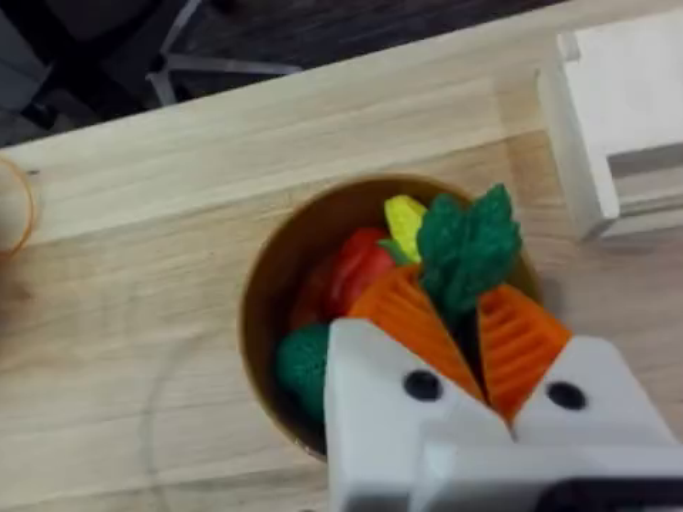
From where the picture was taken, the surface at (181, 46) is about 1.376 m away.
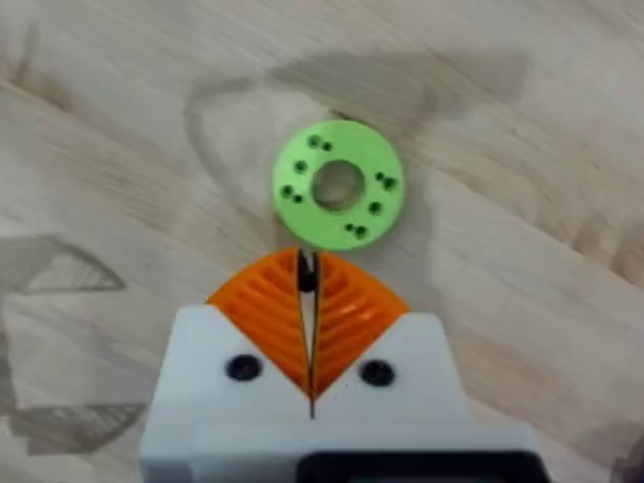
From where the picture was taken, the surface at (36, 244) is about 0.348 m away.
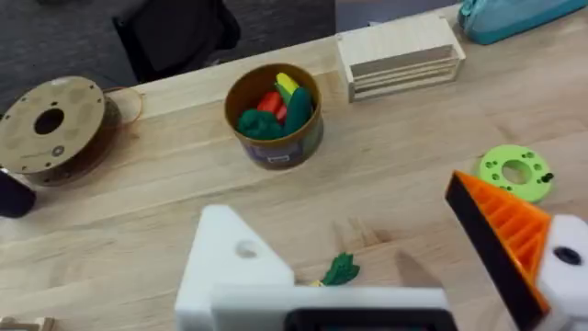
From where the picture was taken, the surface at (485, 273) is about 0.421 m away.
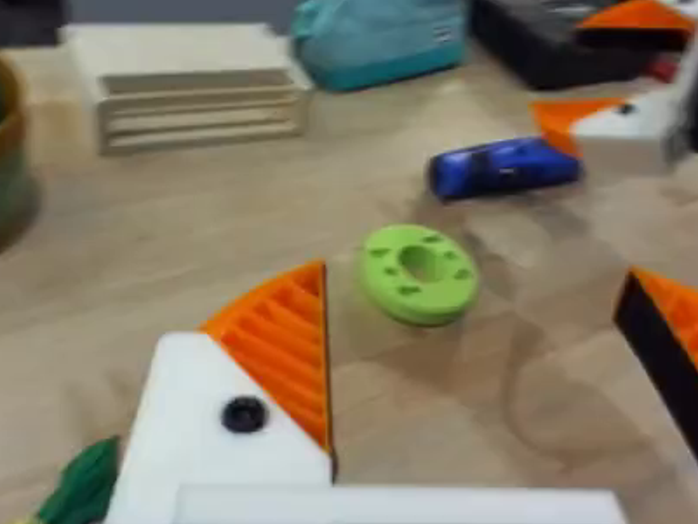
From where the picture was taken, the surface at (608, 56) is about 0.795 m away.
